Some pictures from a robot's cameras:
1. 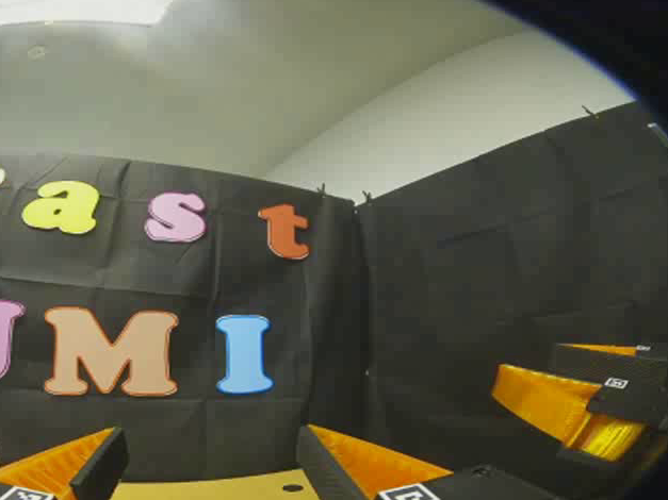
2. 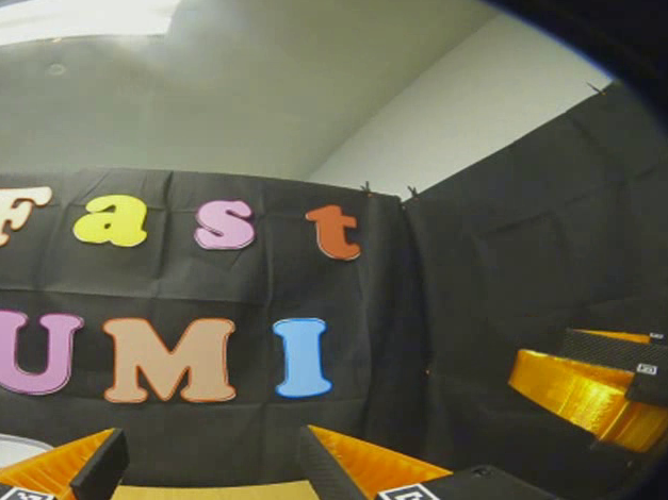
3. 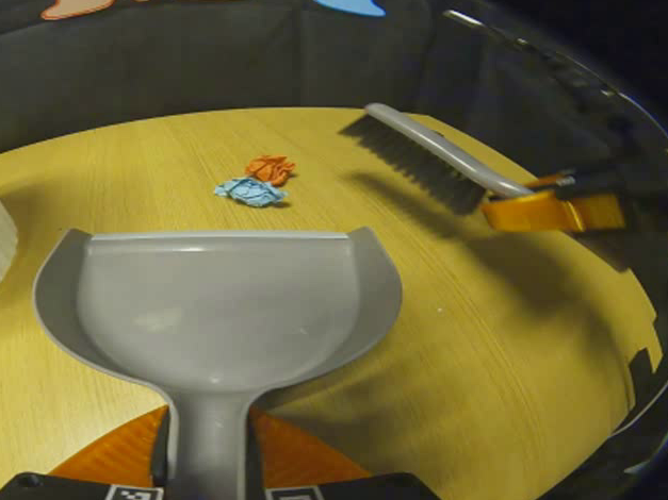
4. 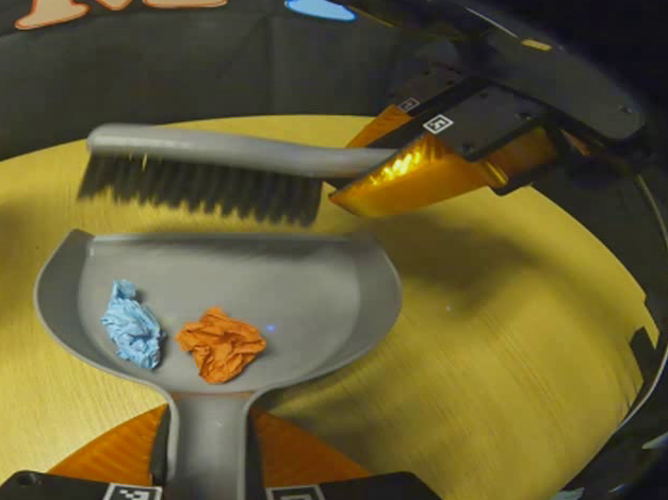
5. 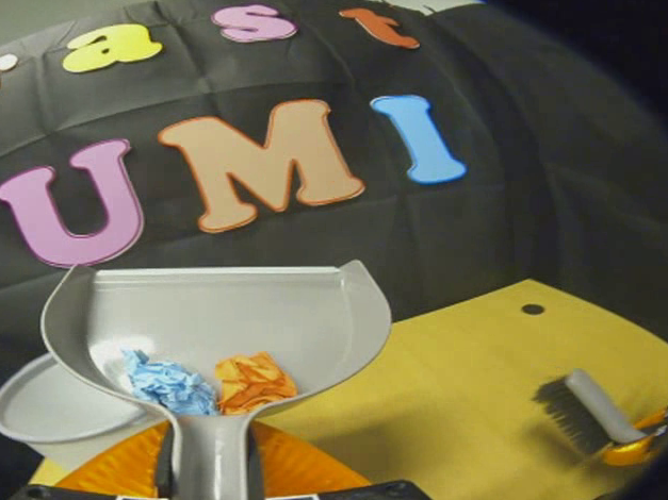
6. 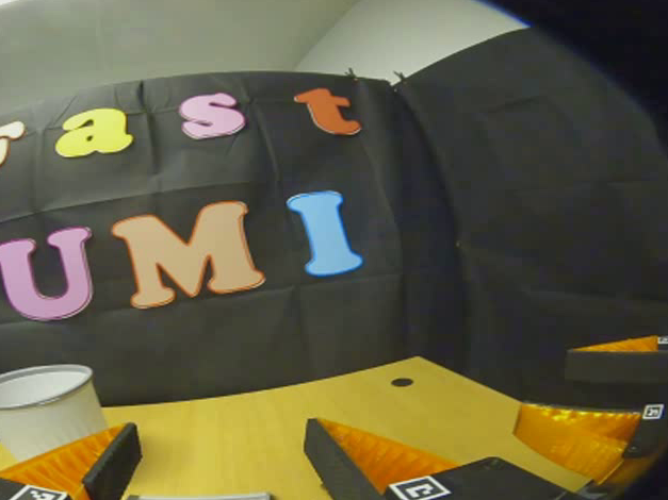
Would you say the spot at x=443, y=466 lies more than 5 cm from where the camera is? Yes
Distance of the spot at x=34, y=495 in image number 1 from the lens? 3.6 cm
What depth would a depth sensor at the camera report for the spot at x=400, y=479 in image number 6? 8.7 cm
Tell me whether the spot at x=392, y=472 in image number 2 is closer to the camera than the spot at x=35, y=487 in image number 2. No
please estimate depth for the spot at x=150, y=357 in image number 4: 14.9 cm
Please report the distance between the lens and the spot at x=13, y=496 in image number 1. 3.2 cm
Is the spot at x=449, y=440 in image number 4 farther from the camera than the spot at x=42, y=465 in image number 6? Yes
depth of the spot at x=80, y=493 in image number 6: 5.2 cm
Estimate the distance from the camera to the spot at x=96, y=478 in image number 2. 6.8 cm
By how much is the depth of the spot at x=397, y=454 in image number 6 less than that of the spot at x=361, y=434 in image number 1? 70.3 cm
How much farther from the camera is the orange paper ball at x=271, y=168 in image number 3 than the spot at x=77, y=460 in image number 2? 30.4 cm
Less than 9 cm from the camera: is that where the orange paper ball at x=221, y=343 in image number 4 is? No
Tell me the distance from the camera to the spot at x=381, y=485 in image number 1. 8.6 cm
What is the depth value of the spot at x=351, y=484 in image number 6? 8.7 cm
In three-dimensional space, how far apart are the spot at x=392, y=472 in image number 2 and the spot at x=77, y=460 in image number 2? 11.5 cm
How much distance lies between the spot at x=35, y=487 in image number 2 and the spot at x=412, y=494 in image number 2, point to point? 11.2 cm
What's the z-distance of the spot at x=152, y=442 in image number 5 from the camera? 9.0 cm
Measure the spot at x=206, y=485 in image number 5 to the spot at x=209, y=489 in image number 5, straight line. 0.2 cm
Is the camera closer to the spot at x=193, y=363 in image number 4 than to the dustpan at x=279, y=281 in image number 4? Yes
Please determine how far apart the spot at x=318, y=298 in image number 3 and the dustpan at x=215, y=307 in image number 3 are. 6.6 cm
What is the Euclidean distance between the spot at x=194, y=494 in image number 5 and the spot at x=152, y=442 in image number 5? 2.8 cm
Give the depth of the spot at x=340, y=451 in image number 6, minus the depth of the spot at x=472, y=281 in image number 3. -20.8 cm
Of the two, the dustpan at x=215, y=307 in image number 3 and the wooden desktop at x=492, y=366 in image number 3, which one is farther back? The wooden desktop
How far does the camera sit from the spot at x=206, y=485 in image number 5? 8.5 cm
